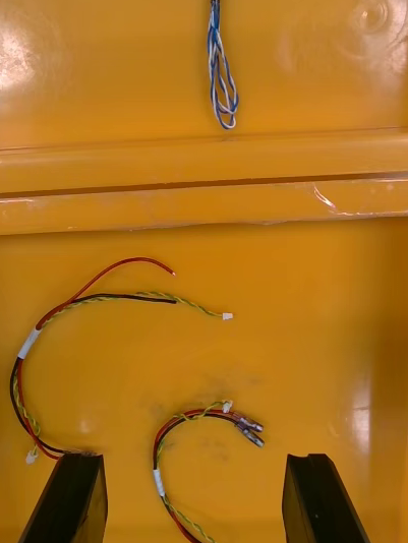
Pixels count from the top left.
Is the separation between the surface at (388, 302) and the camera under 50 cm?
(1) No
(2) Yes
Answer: 2
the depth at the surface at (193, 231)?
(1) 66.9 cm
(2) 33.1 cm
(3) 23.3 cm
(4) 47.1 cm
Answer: 3
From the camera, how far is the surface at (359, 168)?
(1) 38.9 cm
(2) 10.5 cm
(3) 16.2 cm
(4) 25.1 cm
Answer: 3
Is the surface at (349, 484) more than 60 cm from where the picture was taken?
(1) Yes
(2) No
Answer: 2
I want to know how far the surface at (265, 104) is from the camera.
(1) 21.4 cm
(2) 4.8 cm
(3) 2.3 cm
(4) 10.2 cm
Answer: 1
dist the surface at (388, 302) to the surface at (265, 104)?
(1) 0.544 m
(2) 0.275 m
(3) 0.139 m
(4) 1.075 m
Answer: 3
